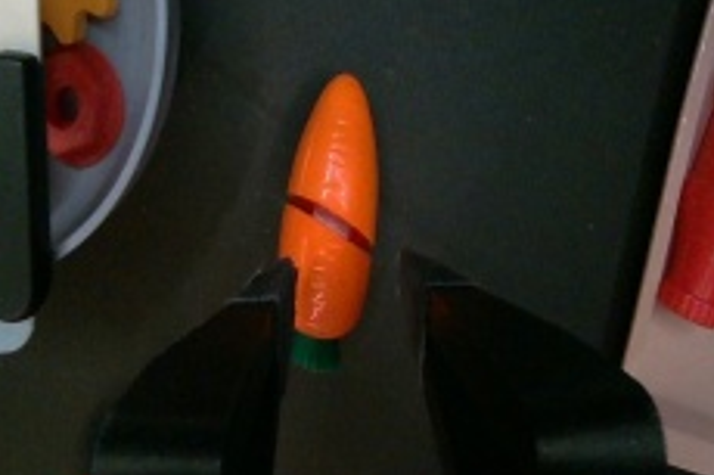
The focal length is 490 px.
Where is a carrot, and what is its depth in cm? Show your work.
Location: (330, 221)
Opposite edges: (285, 217), (374, 226)
Span in the image = √((374 - 285)² + (226 - 217)²) = 89 px
Real span ≈ 3.1 cm
Distance from the camera = focal length × real span / span in the image = 490 × 3.1 / 89 = 17.1 cm
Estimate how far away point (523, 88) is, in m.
0.187
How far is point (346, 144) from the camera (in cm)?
16.1
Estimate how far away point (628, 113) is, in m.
0.190
